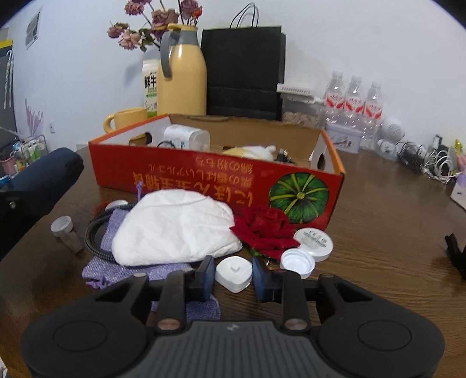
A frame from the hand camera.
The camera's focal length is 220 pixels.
1. Could you check if the box at <204, 180> is to the left or right of the purple bag at <116, 269> in this image?
Right
2. Ignoring horizontal offset, is the box at <204, 180> down or up from the small white cap at <234, 273> in the frame?
Up
3. In the photo, is the purple bag at <116, 269> right or left of the small white cap at <234, 273>?
Left
4. Image-space vertical direction needed to move the box at <204, 180> onto the purple bag at <116, 269>: up or down?
Down
5. If the purple bag at <116, 269> stays put, does the box at <204, 180> need a nudge closer to the camera or farther from the camera to meet it?
Closer
